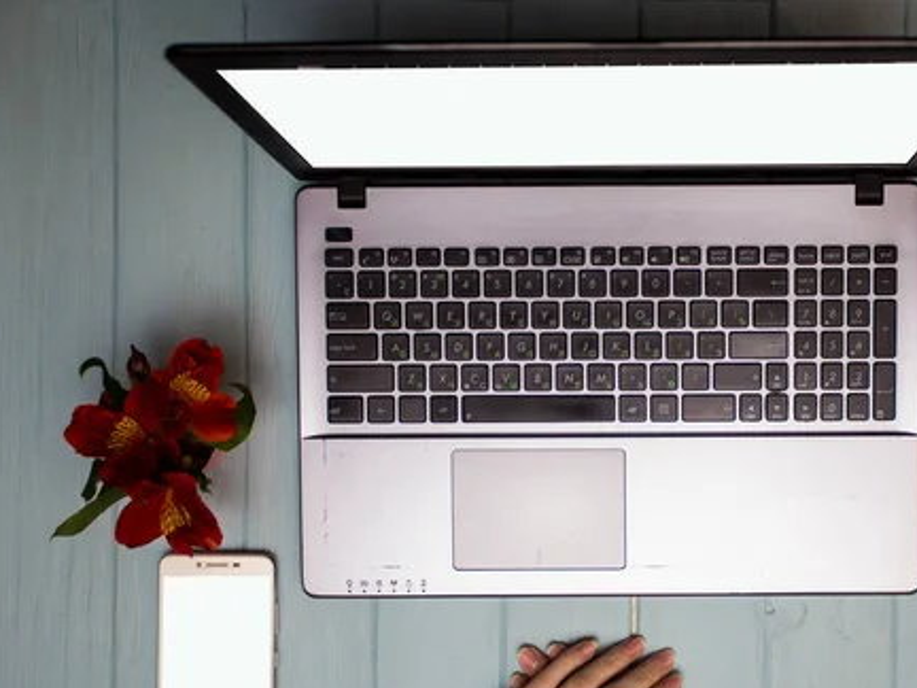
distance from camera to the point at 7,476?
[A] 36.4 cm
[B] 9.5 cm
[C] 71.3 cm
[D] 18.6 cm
C
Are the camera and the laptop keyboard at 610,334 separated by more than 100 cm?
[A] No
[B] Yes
A
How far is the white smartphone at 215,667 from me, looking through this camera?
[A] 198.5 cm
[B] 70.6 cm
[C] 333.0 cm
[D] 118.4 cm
B
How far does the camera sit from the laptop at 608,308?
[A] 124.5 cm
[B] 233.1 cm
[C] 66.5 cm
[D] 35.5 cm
C
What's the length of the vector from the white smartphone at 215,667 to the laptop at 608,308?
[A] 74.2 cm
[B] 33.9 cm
B
